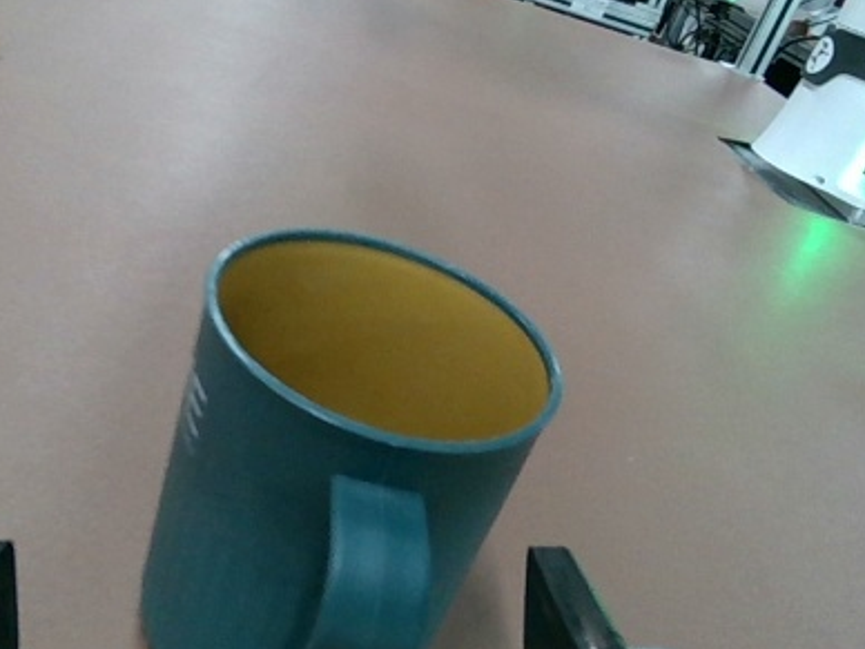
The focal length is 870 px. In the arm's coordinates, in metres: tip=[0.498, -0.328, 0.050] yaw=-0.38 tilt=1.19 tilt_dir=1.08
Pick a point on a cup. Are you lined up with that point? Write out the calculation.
Cup: pixel (344, 514)
Where the gripper would land, going straight down: (273, 561)
Error right in the image ≈ 0.007 m
Error up in the image ≈ -0.007 m (as if seen from straight overhead; perspective puts the point's pixel above the landing spot)
Image right, in the arm's axes = (cos(yaw), sin(yaw)) = (cos(-0.38), sin(-0.38)) = (0.929, -0.371)
Image up, in the arm's axes = (-sin(yaw), cos(yaw)) = (0.371, 0.929)
Move = error right · image right + error up · image up = 0.007 · (0.929, -0.371) + (-0.007) · (0.371, 0.929) = (0.004, -0.009) m
New position = tip + move = (0.498, -0.328) + (0.004, -0.009) = (0.502, -0.337) m
Length of the move = √(0.004² + (-0.009)²) = 0.010 m
Lined up (within 0.02 m)? 0.010 < 0.02, so yes
